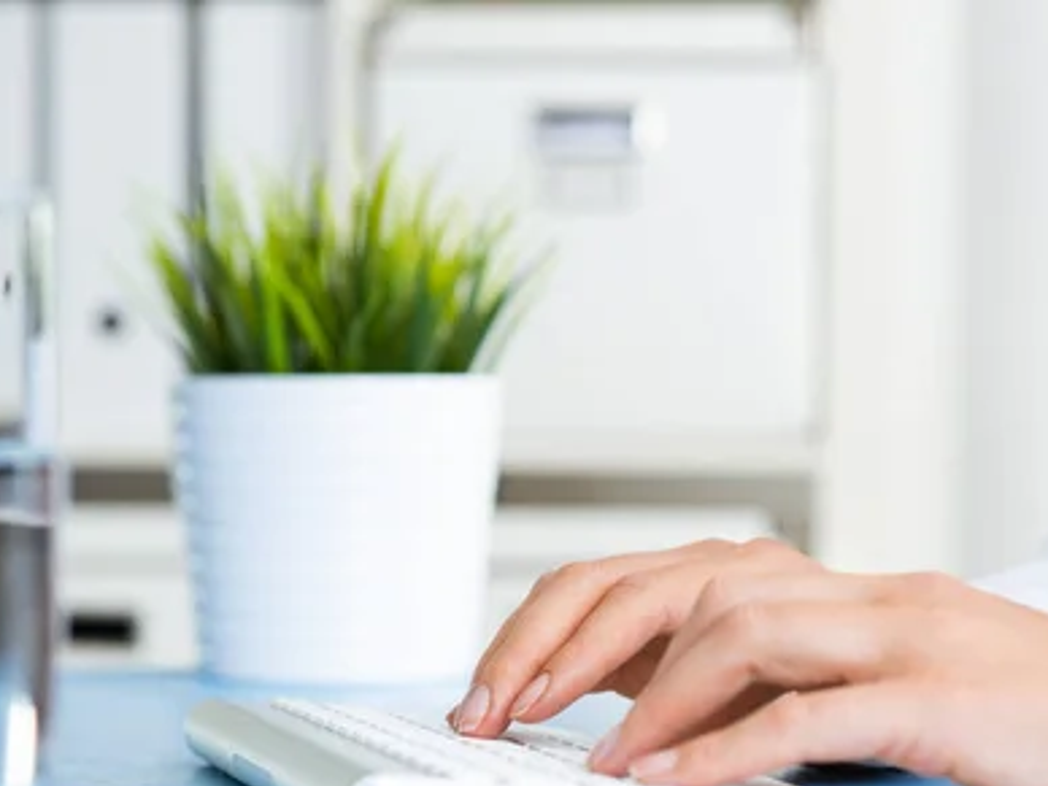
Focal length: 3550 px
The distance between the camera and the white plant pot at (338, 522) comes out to 142.0 cm.
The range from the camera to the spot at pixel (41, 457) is 89.0 cm.
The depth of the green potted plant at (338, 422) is 141.3 cm.
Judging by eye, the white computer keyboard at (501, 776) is 94.8 cm from the camera.
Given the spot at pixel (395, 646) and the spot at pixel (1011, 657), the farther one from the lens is the spot at pixel (395, 646).
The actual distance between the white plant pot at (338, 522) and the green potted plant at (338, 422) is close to 4.0 cm.
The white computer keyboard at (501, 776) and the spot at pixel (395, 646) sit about 49.2 cm from each other.
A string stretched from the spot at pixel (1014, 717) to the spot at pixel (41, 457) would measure 27.6 cm.
